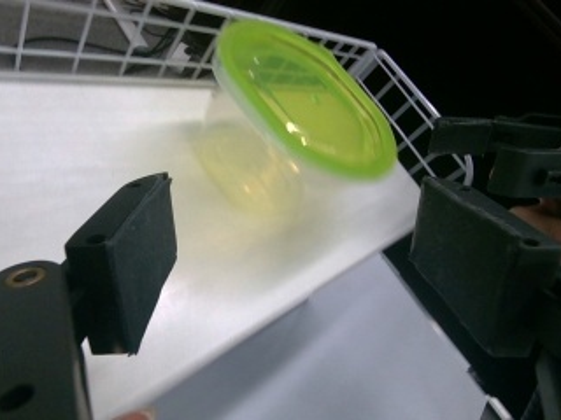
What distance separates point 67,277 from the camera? Roughly 7.4 cm.
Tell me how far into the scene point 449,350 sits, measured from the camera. Roughly 59.2 cm.
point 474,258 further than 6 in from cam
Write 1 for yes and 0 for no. 0
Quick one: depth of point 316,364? Roughly 43.0 cm.
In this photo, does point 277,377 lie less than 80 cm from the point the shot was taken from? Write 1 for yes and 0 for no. 1
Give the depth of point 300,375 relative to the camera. Roughly 41.0 cm.
